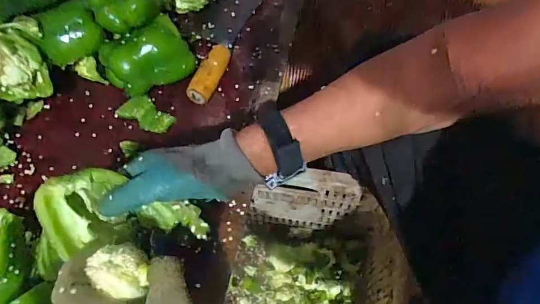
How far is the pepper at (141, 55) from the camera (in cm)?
48.3
